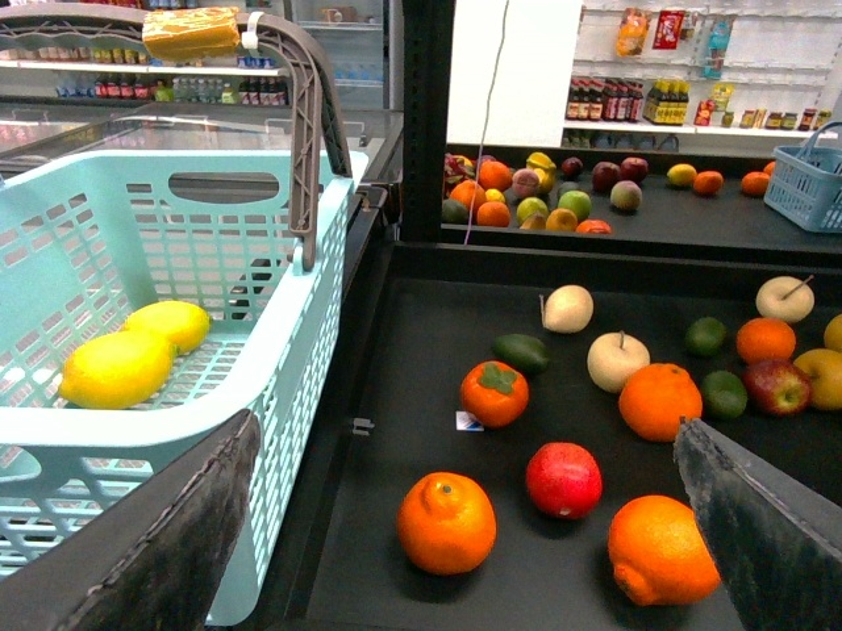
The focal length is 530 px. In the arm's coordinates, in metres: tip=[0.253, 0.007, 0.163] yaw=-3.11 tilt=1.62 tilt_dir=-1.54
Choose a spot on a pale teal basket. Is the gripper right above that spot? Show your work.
Pale teal basket: pixel (284, 342)
Where the gripper would land: below the picture
Error right in the picture ~ -0.064 m
Error up in the picture ~ 0.110 m
Picture right, in the arm's axes = (cos(yaw), sin(yaw)) = (cos(-3.11), sin(-3.11)) = (-1.000, -0.032)
Picture up, in the arm's axes = (-sin(yaw), cos(yaw)) = (0.032, -1.000)
Move = error right * picture right + error up * picture up = -0.064 * (-1.000, -0.032) + 0.110 * (0.032, -1.000) = (0.068, -0.108) m
Goal = tip + move = (0.253, 0.007) + (0.068, -0.108) = (0.321, -0.101) m
Distance to move = sqrt(0.068**2 + (-0.108)**2) = 0.128 m
Lined up (within 0.02 m)? 0.128 >= 0.02, so no
